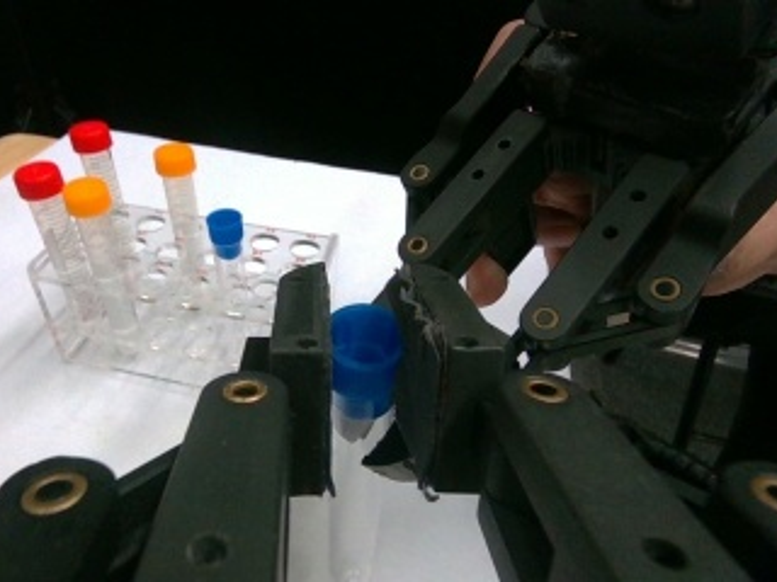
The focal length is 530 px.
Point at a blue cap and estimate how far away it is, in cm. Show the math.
Pixel: (365, 328)
Edges: (364, 303), (370, 417)
Size in pixels = √((370 − 364)² + (417 − 303)²) = 114 px
Actual size ≈ 2.1 cm
Distance = focal length × actual size / size in pixels = 530 × 2.1 / 114 = 9.8 cm
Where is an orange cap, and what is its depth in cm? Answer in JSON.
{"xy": [176, 156], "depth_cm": 27.8}
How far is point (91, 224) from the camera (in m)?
0.26
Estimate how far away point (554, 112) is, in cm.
13.6
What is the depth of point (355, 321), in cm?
10.1
